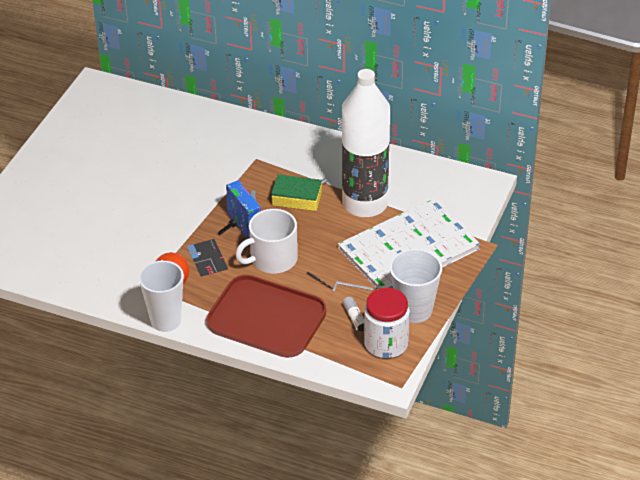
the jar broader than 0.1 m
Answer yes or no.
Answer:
no
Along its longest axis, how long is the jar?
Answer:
Looks like 0.12 m.
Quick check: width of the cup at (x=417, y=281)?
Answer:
Maybe 0.08 m.
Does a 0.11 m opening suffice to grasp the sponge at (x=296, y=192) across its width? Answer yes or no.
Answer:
yes
